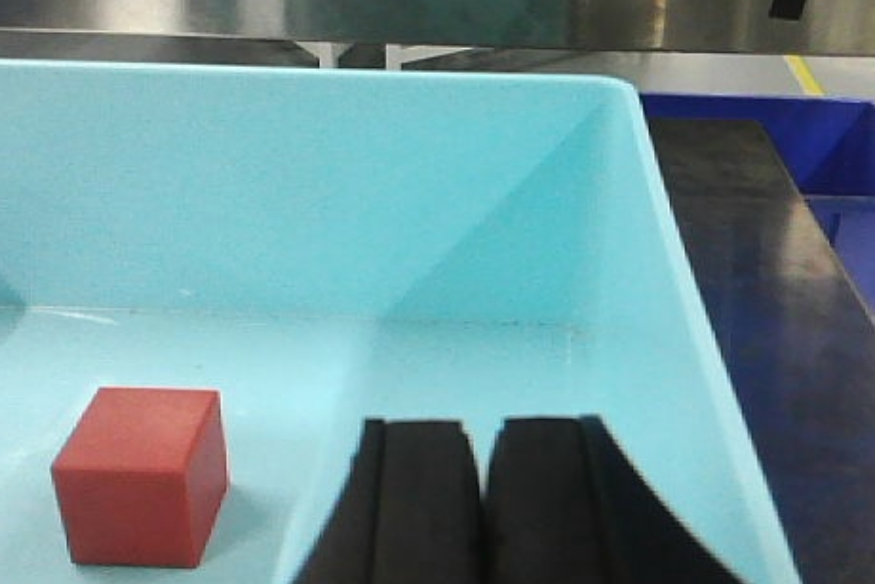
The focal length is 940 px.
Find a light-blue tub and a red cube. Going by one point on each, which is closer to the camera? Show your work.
Light-blue tub: at (499, 238), depth ~ 35.7 cm
Red cube: at (139, 474), depth ~ 23.9 cm
Comparison: 23.9 < 35.7
Closer: red cube
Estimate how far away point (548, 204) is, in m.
0.351
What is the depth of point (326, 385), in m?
0.330
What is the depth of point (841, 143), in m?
1.277
